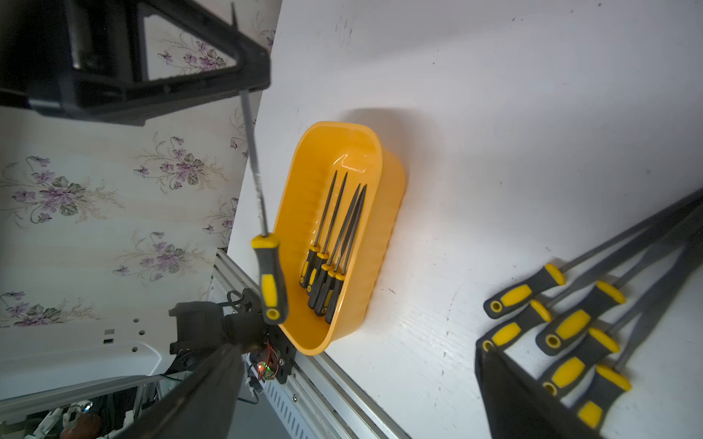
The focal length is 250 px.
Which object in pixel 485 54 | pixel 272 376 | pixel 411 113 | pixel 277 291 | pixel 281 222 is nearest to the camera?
pixel 277 291

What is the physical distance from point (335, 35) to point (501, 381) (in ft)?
1.643

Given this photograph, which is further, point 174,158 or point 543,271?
point 174,158

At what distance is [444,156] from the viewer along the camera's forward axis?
0.869ft

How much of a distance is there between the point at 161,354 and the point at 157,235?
1.179ft

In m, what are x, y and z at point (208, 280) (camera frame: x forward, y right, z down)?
(0.671, -0.383, 0.152)

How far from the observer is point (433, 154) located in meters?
0.273

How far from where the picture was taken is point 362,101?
361mm

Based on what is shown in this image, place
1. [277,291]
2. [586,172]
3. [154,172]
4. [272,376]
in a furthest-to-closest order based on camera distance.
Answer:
[154,172] > [272,376] > [586,172] > [277,291]

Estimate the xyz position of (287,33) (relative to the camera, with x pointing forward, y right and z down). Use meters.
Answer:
(0.556, -0.144, -0.388)

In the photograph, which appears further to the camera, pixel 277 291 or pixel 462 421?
pixel 462 421

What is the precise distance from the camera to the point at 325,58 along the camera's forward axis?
17.43 inches

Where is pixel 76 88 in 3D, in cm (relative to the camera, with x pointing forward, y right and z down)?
(9.5, -10.5, -4.7)

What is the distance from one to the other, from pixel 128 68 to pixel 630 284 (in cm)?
30.3

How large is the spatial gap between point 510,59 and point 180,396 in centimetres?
31.8

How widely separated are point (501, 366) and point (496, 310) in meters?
0.142

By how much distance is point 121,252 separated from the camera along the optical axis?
0.539 m

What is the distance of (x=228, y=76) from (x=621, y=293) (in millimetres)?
264

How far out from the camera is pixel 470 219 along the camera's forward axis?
23.8 centimetres

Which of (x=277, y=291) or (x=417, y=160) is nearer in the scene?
(x=277, y=291)

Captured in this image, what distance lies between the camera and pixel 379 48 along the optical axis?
1.159 ft

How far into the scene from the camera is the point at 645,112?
16.9 centimetres

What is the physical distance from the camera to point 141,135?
522 millimetres
